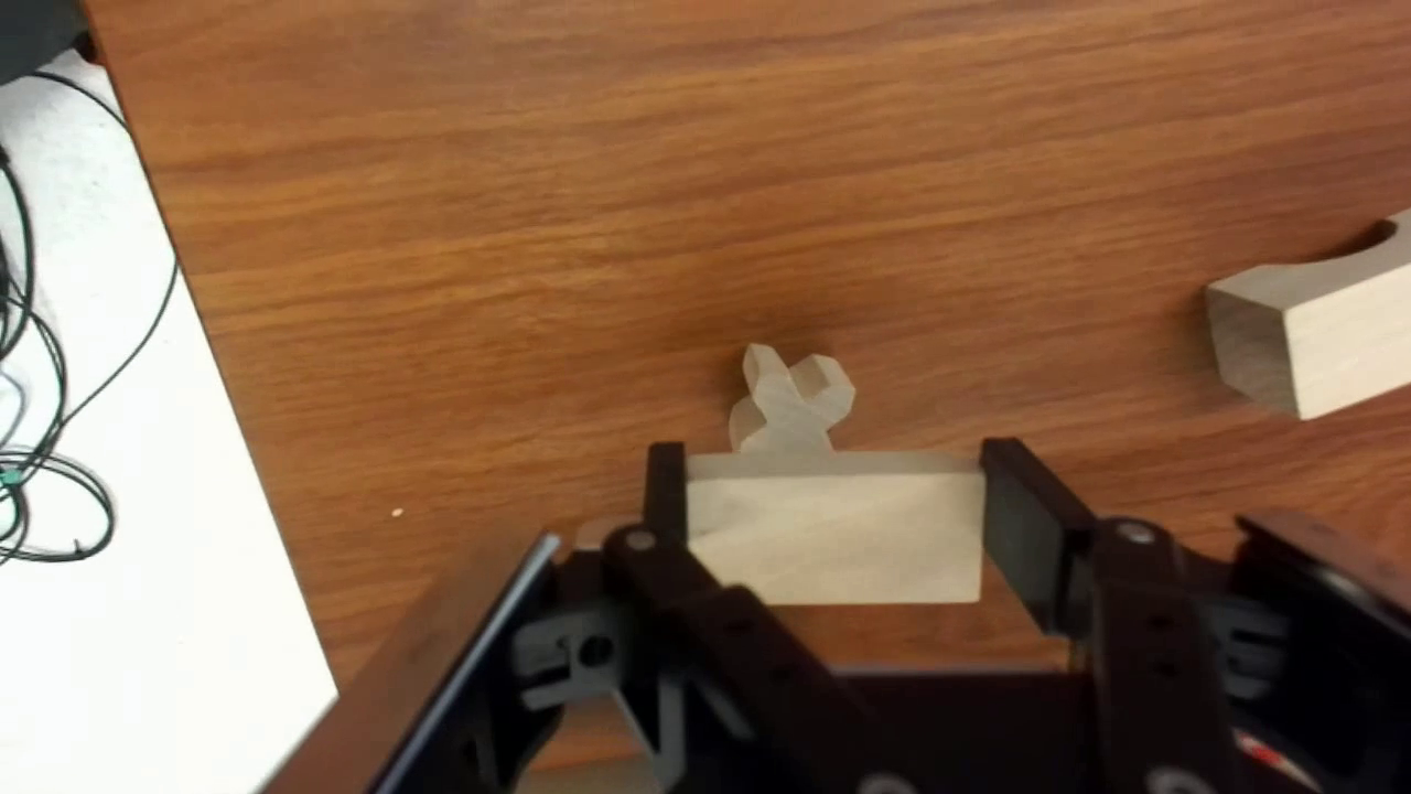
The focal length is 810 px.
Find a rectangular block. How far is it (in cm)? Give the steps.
Pixel: (833, 529)
Edges: (835, 452), (835, 603)
Size in the image = 603 - 452 = 151 px
Physical size: about 3.2 cm
Depth = focal length * physical size / size in the image = 810 * 3.2 / 151 = 17.2 cm
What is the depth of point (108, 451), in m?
0.991
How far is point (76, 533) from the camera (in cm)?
102.3
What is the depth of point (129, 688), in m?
1.107
